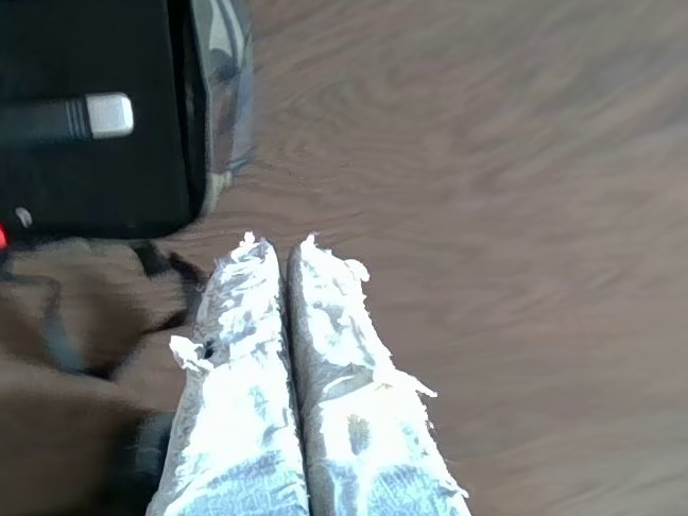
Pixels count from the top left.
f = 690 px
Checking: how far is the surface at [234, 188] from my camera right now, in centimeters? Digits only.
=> 64.1
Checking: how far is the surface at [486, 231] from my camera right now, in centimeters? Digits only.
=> 64.1
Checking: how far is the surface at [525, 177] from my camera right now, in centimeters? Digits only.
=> 62.3
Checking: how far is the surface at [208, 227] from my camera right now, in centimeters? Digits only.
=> 65.4
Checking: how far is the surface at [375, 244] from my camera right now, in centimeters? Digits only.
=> 65.2
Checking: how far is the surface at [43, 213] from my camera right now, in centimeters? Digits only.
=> 50.5
